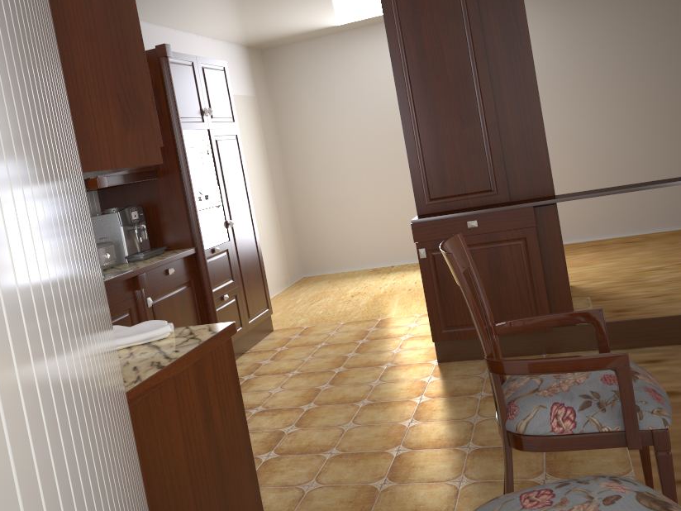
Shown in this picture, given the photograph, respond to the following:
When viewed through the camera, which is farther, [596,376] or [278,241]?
[278,241]

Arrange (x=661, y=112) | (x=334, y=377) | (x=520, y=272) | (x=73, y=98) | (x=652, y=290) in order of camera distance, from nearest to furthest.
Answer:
1. (x=73, y=98)
2. (x=520, y=272)
3. (x=334, y=377)
4. (x=652, y=290)
5. (x=661, y=112)

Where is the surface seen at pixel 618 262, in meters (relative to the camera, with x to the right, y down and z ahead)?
(2.18, 0.05, 5.85)

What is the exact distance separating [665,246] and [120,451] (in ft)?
19.6

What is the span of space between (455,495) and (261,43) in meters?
5.56

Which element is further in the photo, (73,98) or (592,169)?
(592,169)

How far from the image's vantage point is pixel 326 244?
7.78m

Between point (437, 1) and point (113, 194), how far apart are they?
88.8 inches

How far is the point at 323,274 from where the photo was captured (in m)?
7.78

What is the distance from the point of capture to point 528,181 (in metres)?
3.88

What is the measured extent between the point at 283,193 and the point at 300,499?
205 inches

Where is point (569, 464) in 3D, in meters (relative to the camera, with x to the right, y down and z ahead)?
(0.80, 0.72, 2.64)

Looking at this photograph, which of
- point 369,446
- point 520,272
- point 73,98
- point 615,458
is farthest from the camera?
point 520,272

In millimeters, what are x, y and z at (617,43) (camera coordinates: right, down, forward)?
(2539, -1945, 6689)

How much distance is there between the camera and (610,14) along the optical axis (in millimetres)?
6660

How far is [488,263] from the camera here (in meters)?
3.82

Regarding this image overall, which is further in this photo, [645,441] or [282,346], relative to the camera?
[282,346]

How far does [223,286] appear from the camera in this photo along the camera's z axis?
15.6ft

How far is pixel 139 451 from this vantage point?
1481mm

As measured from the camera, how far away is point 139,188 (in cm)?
441

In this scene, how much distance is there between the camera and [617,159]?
688cm

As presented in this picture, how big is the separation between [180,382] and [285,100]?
246 inches

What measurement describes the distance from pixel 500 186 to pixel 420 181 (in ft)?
1.40
